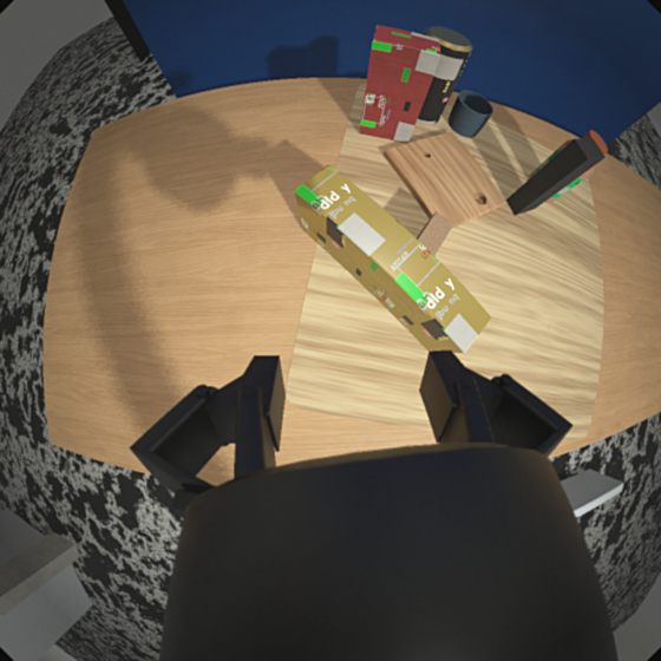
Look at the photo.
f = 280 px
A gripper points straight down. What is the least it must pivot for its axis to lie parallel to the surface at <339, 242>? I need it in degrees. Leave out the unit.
0
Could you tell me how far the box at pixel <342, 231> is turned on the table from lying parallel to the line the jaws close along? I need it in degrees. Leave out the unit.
46
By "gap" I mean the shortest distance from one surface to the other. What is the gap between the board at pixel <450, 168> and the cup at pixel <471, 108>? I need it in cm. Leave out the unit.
1.4
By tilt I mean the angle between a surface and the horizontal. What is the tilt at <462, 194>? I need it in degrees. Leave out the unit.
0
